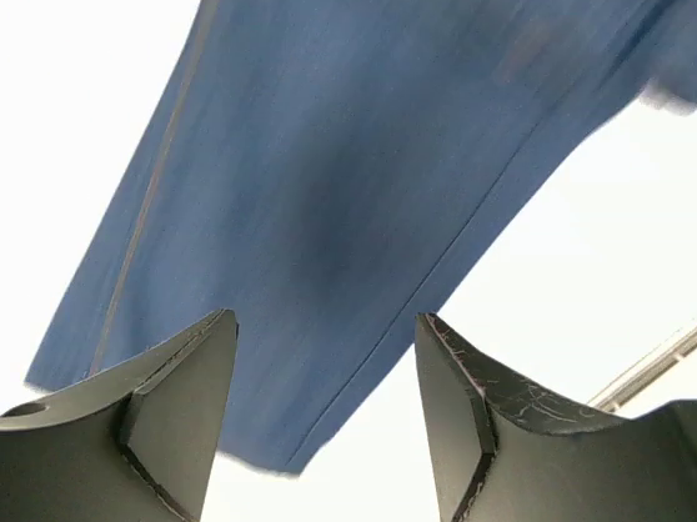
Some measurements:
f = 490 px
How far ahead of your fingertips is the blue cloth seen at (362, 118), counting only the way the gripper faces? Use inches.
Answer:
4.0 inches
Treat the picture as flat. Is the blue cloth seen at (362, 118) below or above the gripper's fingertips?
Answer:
above
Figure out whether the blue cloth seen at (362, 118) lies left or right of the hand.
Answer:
right
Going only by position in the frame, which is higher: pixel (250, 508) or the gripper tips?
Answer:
the gripper tips
